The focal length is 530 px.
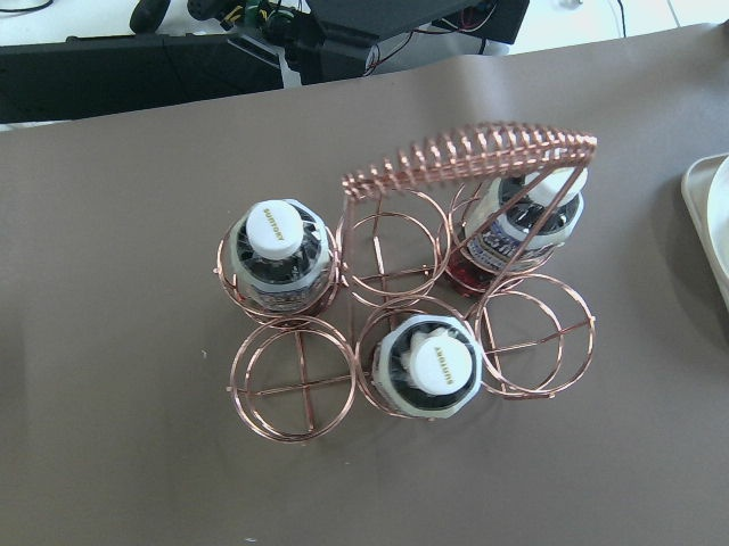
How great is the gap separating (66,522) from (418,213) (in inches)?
16.37

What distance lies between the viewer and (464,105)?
0.559m

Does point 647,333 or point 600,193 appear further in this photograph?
point 600,193

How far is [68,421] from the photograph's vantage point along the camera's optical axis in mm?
464

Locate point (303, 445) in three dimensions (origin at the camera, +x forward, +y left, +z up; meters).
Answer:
(0.466, 0.054, -0.149)

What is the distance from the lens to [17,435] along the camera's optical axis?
0.459 metres

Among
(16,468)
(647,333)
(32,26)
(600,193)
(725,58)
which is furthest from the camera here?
(32,26)

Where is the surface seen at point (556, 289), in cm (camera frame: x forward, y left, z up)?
(51.2, -18.5, -1.3)

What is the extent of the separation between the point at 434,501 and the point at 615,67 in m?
0.490

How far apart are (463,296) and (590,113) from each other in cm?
25.0

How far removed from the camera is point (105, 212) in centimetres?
51.5

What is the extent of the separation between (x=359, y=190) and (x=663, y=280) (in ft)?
1.455

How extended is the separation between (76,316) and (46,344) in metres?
0.035

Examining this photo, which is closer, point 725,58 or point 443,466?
point 443,466

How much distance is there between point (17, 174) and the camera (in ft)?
1.711

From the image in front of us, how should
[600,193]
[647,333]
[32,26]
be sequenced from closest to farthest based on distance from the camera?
[647,333]
[600,193]
[32,26]

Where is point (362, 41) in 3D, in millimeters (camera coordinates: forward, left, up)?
(551, 2, 244)

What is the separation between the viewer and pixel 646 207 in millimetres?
538

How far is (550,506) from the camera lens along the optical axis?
1.510ft

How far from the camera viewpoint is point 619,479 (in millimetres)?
469

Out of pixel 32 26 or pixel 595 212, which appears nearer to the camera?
pixel 595 212

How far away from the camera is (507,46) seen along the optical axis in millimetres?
705

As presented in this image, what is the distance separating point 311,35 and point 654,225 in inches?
16.22
